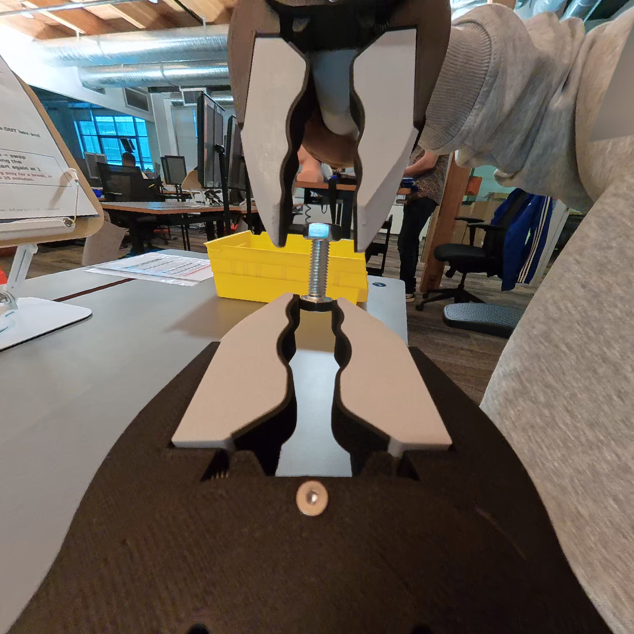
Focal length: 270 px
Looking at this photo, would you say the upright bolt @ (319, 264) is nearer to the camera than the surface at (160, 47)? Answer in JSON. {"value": true}
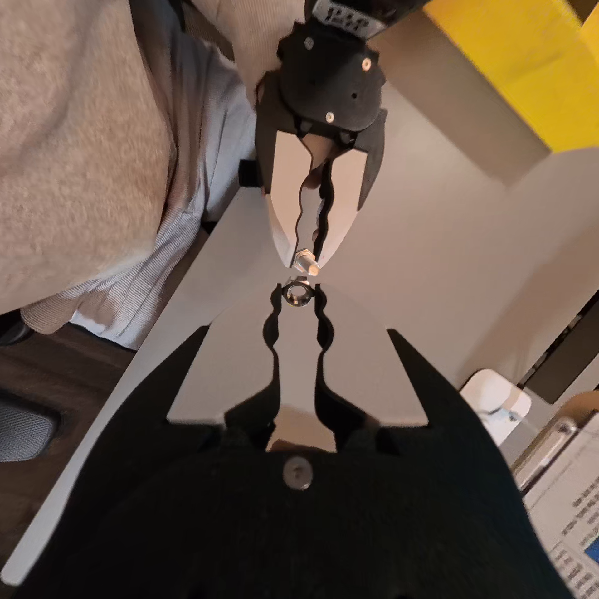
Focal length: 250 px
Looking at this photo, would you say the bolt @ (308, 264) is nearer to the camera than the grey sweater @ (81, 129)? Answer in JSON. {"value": true}
